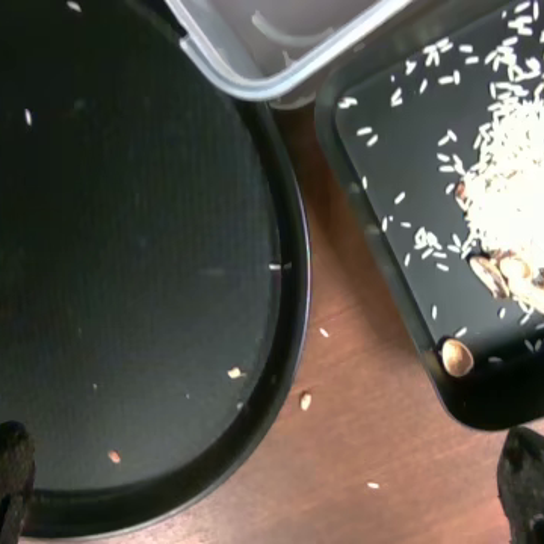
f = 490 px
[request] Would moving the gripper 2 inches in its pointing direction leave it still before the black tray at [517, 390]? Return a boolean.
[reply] true
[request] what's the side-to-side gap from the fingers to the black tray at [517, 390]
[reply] 5.2 inches to the right
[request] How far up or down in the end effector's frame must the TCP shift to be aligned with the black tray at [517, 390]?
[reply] 3.6 inches down
